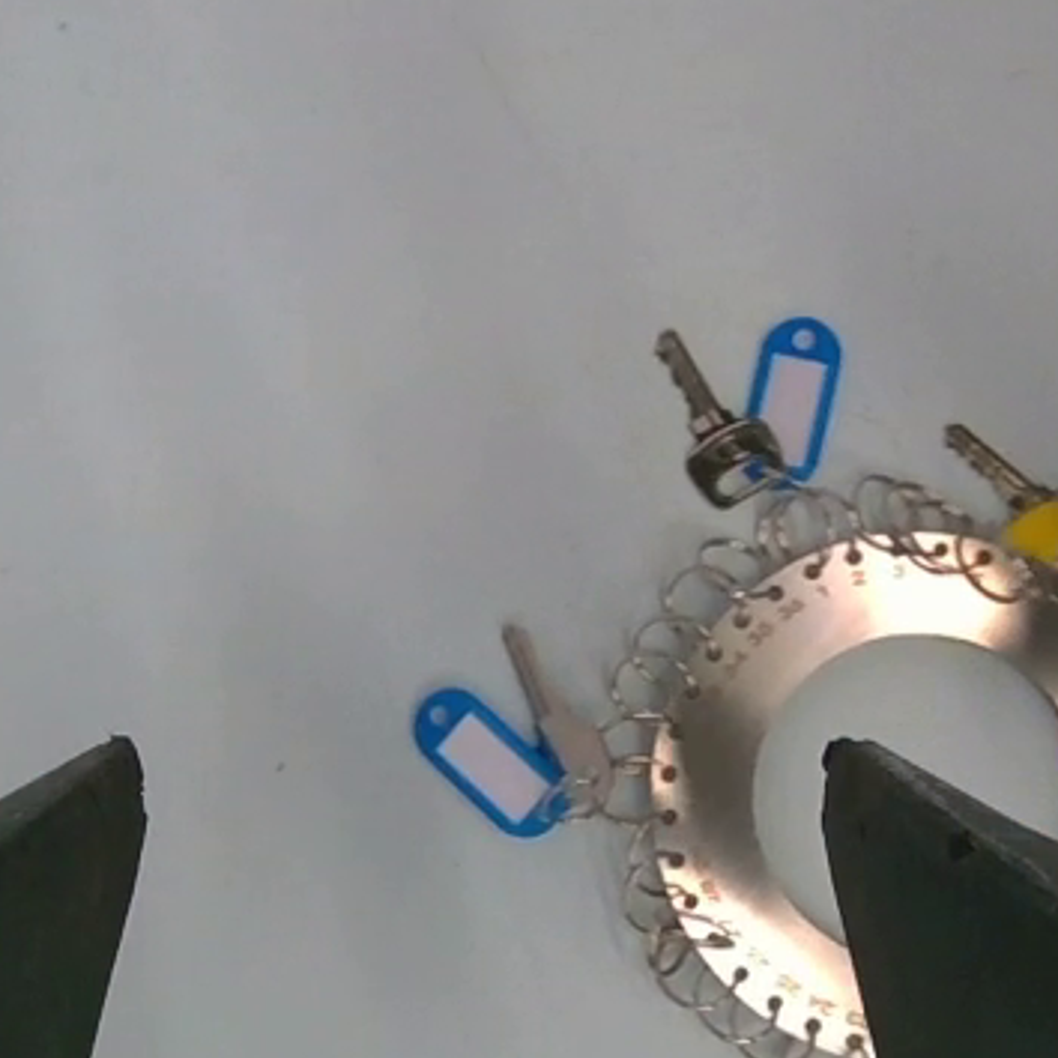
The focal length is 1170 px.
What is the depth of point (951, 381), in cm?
31.9
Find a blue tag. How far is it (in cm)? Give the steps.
Location: (796, 375)
Endpoints: (751, 389), (833, 407)
Span in the image = sqrt((833 - 751)^2 + (407 - 389)^2) = 84 px
Real span ≈ 2.3 cm
Depth = focal length * real span / span in the image = 1170 * 2.3 / 84 = 32.0 cm
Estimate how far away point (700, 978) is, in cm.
31.0
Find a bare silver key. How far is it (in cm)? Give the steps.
Location: (578, 745)
Endpoints: (502, 636), (608, 788)
Span in the image = sqrt((608 - 502)^2 + (788 - 636)^2) = 185 px
Real span ≈ 5.0 cm
Depth = focal length * real span / span in the image = 1170 * 5.0 / 185 = 31.6 cm
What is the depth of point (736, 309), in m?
0.326
